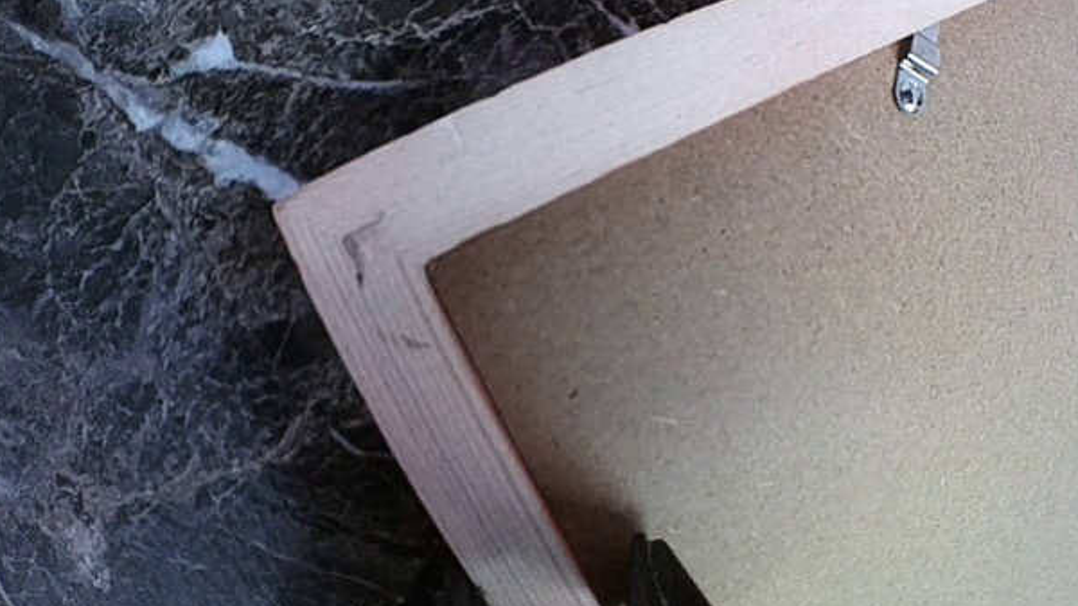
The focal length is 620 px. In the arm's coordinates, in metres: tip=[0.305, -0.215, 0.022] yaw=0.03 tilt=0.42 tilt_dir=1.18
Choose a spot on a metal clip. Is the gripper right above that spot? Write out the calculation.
Metal clip: at (920, 65)
Spot straight below the gripper: (550, 570)
Offset right in the image ≈ 0.075 m
Offset up in the image ≈ 0.087 m
Image right, in the arm's axes = (cos(yaw), sin(yaw)) = (cos(0.03), sin(0.03)) = (1.000, 0.030)
Image up, in the arm's axes = (-sin(yaw), cos(yaw)) = (-0.030, 1.000)
Move = offset right × image right + offset up × image up = 0.075 × (1.000, 0.030) + 0.087 × (-0.030, 1.000) = (0.072, 0.089) m
Target = tip + move = (0.305, -0.215) + (0.072, 0.089) = (0.377, -0.126) m
Distance to move = √(0.072² + 0.089²) = 0.114 m
Lined up (within 0.02 m)? 0.114 ≥ 0.02, so no
